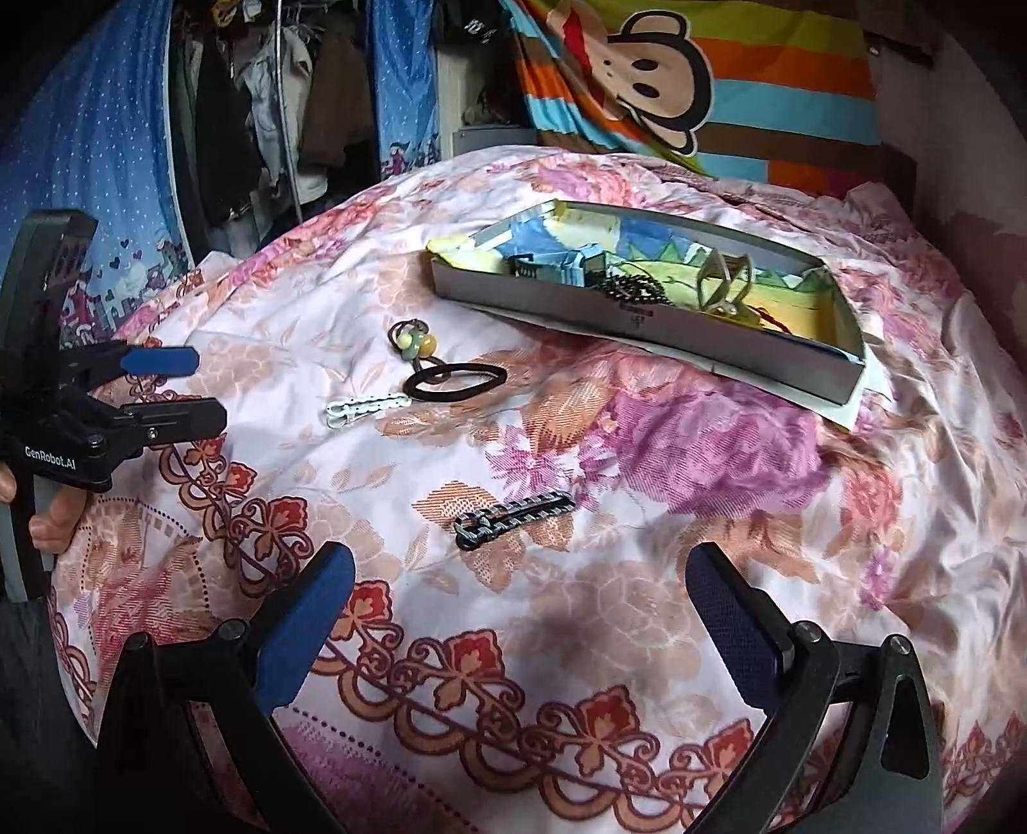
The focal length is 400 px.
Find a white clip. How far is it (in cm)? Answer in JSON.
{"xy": [366, 407], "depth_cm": 23.5}
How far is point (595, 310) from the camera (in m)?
0.26
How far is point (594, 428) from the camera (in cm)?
20.2
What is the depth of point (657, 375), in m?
0.22
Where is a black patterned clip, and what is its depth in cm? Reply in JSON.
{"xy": [511, 510], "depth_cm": 17.5}
